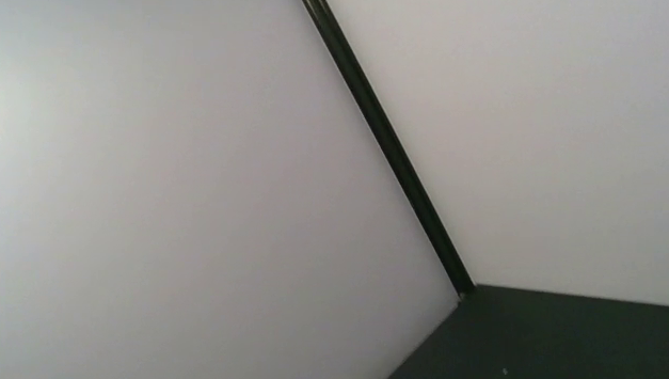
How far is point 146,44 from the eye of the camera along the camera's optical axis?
28.10 inches

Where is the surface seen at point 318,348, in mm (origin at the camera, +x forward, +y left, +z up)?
(813, 29, -283)

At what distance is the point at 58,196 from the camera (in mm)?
631

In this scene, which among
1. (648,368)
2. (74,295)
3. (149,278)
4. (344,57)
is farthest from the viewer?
(344,57)

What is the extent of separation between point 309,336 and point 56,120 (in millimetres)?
530

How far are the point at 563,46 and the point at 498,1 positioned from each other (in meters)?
0.104

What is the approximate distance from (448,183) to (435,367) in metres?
0.333

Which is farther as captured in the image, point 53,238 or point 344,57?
point 344,57

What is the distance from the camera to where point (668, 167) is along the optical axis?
57.9cm

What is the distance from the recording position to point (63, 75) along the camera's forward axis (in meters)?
0.649

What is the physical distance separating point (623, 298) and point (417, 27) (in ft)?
1.737

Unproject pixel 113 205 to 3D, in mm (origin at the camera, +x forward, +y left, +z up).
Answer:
(667, 326, -24)

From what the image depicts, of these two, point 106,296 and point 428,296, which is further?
point 428,296

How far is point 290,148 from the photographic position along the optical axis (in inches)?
32.58

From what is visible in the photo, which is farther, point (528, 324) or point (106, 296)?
point (528, 324)

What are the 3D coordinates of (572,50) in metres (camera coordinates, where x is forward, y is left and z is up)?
(0.593, -0.298, 0.173)

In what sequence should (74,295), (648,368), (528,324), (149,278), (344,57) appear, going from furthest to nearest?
(344,57), (528,324), (149,278), (74,295), (648,368)

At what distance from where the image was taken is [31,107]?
62.5 centimetres

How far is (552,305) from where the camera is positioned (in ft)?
2.570

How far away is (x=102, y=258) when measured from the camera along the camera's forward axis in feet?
2.142

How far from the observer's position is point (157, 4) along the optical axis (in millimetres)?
730

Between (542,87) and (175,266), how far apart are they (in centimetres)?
59.4

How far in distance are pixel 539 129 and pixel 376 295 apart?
416mm
